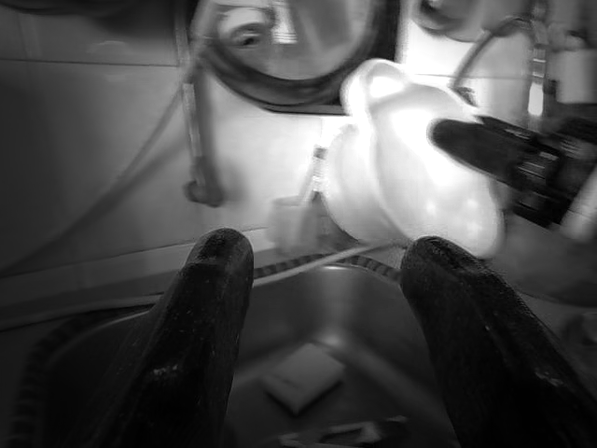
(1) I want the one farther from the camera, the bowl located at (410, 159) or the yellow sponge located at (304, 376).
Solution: the yellow sponge
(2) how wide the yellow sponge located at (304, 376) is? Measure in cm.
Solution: roughly 9.7 cm
